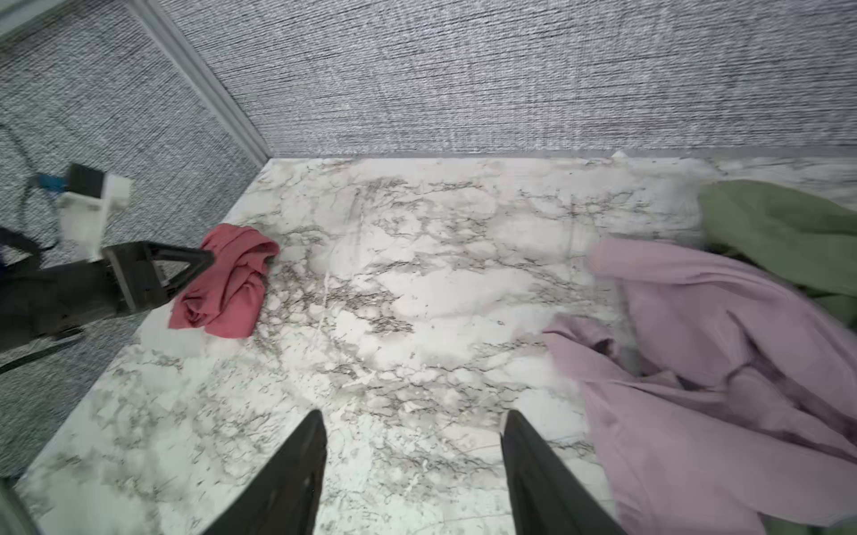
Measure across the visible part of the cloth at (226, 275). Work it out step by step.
Real span ≈ 17.3 cm
Edge pixels: (209, 332), (242, 227)
Span in pixels = √((242 - 209)² + (332 - 227)²) = 110 px
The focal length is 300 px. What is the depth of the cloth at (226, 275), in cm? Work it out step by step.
Depth = focal length × real span / span in pixels = 300 × 17.3 / 110 = 47.2 cm
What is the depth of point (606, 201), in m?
0.41
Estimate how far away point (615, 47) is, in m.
0.38
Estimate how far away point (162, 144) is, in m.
0.62
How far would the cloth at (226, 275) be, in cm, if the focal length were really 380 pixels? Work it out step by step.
Depth = focal length × real span / span in pixels = 380 × 17.3 / 110 = 59.8 cm
